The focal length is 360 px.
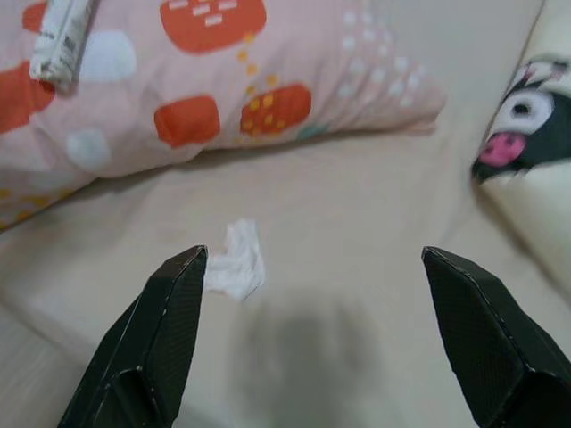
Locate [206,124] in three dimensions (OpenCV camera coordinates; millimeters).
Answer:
(-72, -80, 336)

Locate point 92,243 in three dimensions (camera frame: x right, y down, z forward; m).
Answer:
(-0.195, 0.034, 0.367)

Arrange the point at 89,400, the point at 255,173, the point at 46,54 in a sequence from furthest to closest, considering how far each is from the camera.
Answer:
the point at 255,173
the point at 46,54
the point at 89,400

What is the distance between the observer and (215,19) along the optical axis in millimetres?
329

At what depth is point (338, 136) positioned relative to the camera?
0.433 m

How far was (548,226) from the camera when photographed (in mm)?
316

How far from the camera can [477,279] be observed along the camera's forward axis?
0.280 ft

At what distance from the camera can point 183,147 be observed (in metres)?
0.352

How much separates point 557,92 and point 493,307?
420 millimetres

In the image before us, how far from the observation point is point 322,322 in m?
0.321

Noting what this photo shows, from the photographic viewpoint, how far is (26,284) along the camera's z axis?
13.86 inches

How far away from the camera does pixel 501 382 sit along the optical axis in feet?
0.234

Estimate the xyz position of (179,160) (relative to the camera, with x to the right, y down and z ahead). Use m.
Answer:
(-0.109, -0.053, 0.378)

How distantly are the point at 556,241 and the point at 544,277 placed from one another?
43 mm

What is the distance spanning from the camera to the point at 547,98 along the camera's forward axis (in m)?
0.383

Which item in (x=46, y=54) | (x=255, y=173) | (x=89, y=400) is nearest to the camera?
(x=89, y=400)

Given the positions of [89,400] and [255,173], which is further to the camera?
[255,173]

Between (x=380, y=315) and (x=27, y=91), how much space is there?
357 millimetres

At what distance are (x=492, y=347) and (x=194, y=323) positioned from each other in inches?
2.78

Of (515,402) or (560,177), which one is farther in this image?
(560,177)

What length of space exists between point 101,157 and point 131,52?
9.7 centimetres

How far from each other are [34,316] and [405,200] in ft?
1.279

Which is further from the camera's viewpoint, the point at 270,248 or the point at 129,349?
the point at 270,248
